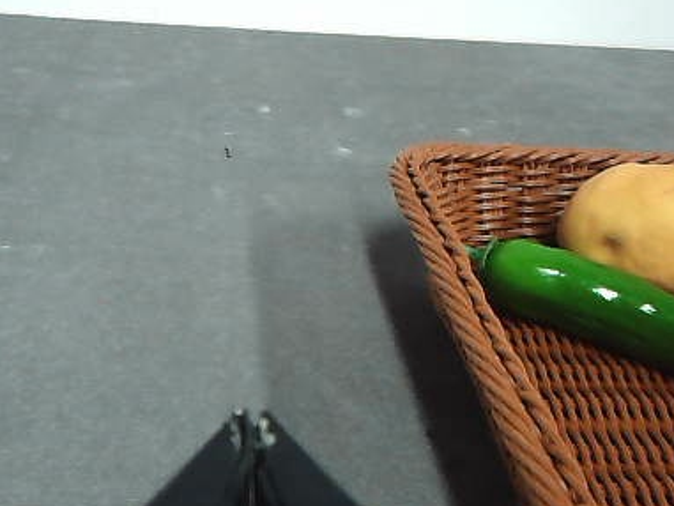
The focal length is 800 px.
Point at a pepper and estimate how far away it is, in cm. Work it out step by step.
Location: (540, 283)
Endpoints: (634, 359), (668, 292)
Span in pixels = sqrt((668 - 634)^2 + (359 - 292)^2) = 75 px
Actual span: about 2.9 cm
Depth = focal length * actual span / span in pixels = 800 * 2.9 / 75 = 30.9 cm
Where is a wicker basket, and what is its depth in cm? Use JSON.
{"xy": [650, 487], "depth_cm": 27.3}
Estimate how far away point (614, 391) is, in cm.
31.4
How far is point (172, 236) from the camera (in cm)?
41.3
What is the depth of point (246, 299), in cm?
37.0
